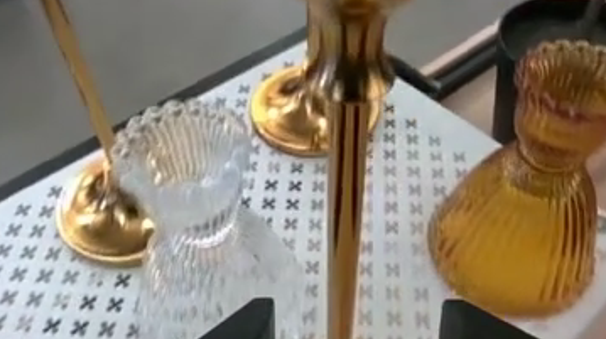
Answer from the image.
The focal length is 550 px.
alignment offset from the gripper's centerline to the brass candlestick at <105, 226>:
Left by 3.9 in, down by 1.0 in.
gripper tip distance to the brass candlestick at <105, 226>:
6.4 in.
